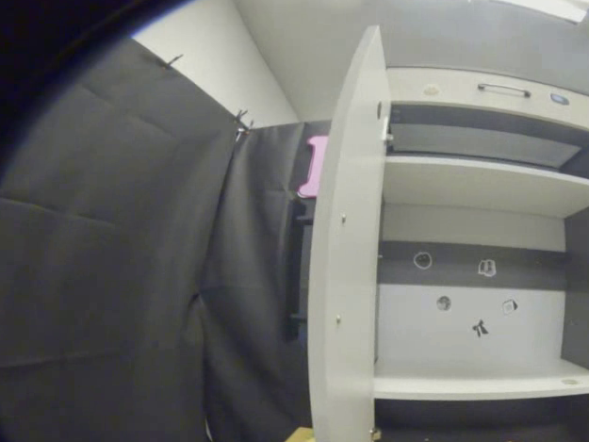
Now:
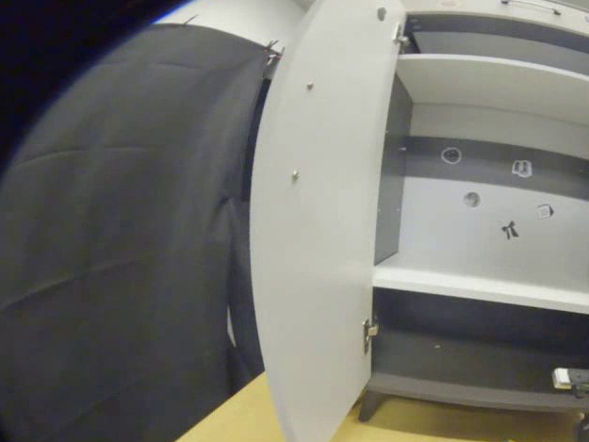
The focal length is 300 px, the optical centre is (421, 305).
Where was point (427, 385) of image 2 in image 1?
out of view
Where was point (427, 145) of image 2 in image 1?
[399, 250]
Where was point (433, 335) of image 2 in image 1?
[420, 428]
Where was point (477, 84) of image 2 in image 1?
[447, 190]
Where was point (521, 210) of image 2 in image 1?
[488, 308]
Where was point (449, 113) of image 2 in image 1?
[418, 218]
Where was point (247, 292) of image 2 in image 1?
[226, 392]
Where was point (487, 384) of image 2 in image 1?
out of view
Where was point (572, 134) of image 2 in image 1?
[528, 228]
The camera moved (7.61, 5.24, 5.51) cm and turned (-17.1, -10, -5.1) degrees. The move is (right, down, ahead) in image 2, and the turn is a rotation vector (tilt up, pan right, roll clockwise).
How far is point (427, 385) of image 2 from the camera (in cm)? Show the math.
Match in image 1: out of view, so can't triangulate
Estimated depth ≈ 49.7 cm
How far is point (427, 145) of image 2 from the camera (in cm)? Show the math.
Match in image 1: (399, 250)
Lens distortion: too large to triangulate
Estimated depth ≈ 57.5 cm
